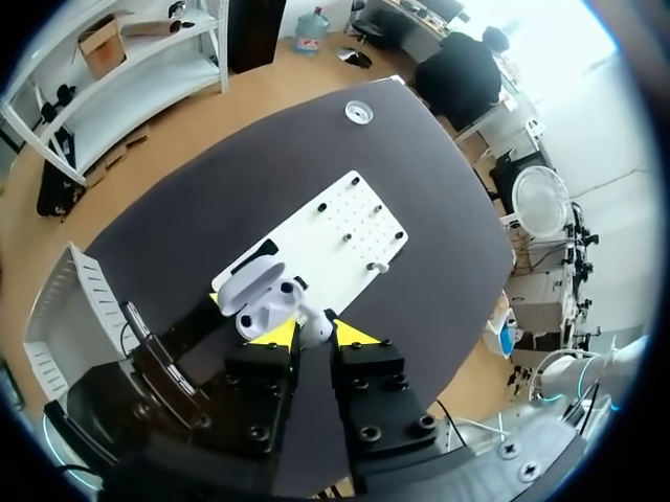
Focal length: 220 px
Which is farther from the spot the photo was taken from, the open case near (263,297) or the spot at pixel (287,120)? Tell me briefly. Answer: The spot at pixel (287,120).
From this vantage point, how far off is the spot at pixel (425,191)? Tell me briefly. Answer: 422 mm, roughly.
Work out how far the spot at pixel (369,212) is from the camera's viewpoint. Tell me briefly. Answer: Depth: 364 mm.
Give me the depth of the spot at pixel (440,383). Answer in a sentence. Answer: It's 358 mm away.
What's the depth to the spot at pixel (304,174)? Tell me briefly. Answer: About 349 mm from the camera.
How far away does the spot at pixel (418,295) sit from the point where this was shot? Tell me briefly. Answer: Looks like 372 mm.
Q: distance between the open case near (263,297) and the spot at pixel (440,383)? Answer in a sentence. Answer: That's roughly 456 mm.
